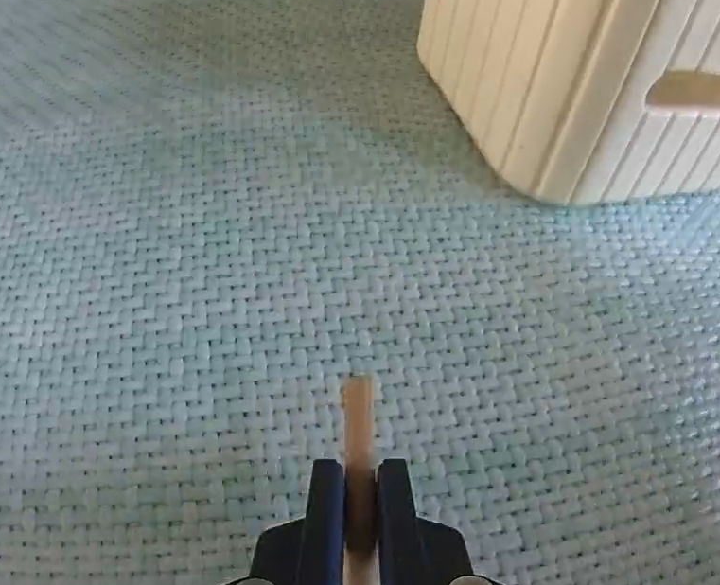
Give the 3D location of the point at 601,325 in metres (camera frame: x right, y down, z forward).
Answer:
(0.080, 0.010, 0.182)

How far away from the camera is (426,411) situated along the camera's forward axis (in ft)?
0.53

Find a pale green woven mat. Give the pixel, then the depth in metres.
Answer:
[74,269], 0.179 metres

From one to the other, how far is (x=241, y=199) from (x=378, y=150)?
0.06 meters

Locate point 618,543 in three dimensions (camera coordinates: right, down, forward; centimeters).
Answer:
(7.2, 6.9, 14.0)

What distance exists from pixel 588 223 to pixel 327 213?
9.9 cm

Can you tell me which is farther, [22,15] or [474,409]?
[22,15]

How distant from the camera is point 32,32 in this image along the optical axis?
0.878 feet

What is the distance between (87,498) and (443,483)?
96 mm

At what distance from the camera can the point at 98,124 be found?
0.22m

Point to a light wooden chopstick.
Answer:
[359, 420]

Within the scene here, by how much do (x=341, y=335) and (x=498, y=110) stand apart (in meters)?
0.10

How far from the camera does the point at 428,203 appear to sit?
209 mm

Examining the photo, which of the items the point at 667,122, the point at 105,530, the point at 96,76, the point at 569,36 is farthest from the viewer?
the point at 96,76

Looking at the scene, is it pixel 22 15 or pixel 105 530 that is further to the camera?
pixel 22 15

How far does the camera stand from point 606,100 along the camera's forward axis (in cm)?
17.0

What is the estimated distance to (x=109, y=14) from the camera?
0.28m

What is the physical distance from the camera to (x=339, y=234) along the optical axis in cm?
19.6

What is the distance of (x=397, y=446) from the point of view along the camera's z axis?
0.15m
